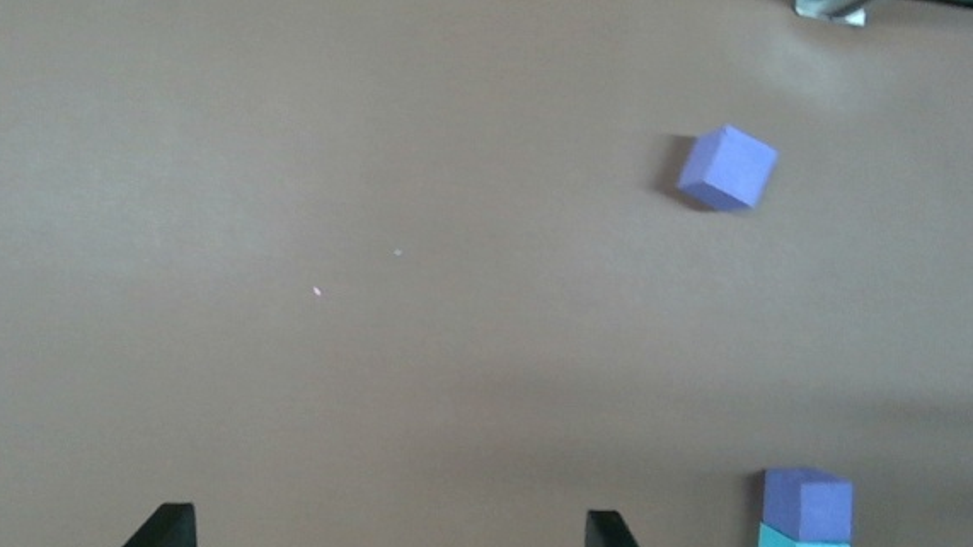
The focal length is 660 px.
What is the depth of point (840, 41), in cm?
72.4
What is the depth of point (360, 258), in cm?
66.7
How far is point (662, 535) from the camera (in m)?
0.712
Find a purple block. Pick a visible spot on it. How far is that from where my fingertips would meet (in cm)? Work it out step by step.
Where the fingertips would meet: pixel (391, 543), depth ≈ 16.4 cm
Purple block: pixel (728, 167), depth ≈ 64.8 cm
Forward = object depth - fingertip depth = 64.8 - 16.4 = 48.4 cm
Right of the fingertips ≈ 30.1 cm
Down from the fingertips ≈ -18.6 cm
Straight-line distance = √(forward² + right² + down²) = √(48.4² + 30.1² + (-18.6)²) = 60.0 cm
